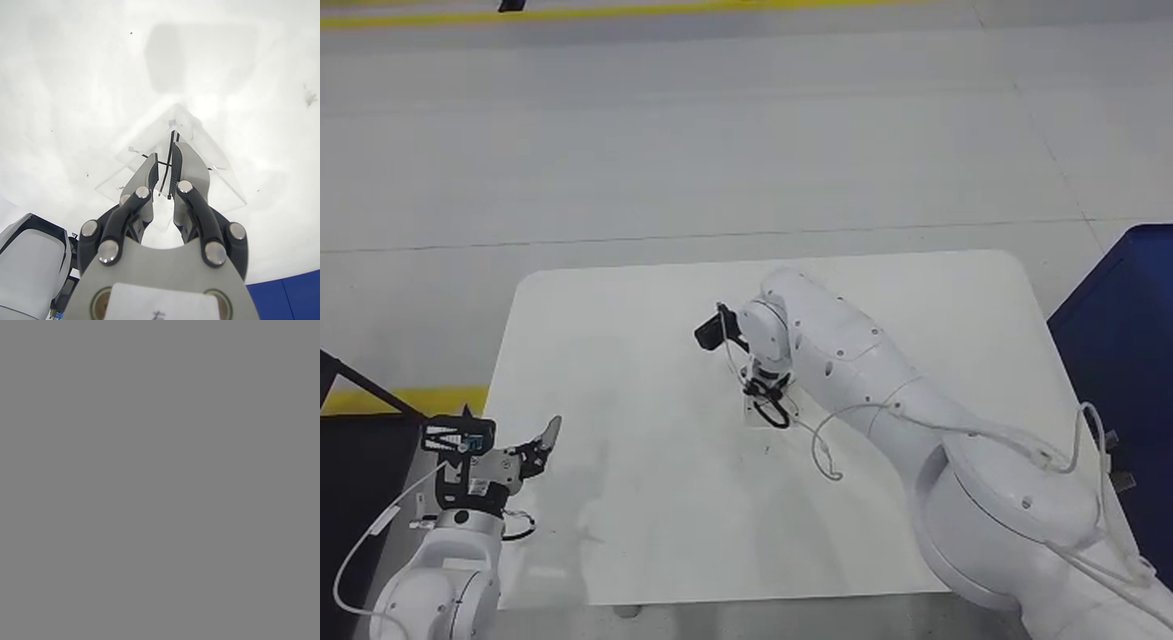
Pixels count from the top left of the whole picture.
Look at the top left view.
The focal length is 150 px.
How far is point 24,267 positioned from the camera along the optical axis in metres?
0.352

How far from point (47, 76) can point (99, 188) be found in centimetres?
13.1

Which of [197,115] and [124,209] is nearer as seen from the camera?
[124,209]

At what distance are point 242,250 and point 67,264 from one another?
629 mm

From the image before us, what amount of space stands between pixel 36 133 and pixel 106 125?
0.084m

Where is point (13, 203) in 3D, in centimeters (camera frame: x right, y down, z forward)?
(-26.7, 7.9, 25.2)

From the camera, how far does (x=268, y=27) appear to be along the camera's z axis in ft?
0.244

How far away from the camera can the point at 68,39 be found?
91mm

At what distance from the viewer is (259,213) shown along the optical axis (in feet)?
0.594

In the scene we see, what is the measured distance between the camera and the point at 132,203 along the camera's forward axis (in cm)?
8.1

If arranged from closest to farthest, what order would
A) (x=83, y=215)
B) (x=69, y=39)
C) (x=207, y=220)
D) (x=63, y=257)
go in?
(x=207, y=220)
(x=69, y=39)
(x=83, y=215)
(x=63, y=257)

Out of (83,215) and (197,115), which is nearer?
(197,115)

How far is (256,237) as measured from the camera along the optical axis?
0.717 feet

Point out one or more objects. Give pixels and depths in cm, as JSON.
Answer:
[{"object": "label", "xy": [160, 303], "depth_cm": 4.5}]

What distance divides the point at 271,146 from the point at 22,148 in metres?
0.259

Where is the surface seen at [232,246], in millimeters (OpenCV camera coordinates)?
(33, 38, 64)

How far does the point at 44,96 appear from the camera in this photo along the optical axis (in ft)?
0.388

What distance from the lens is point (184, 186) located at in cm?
8.8
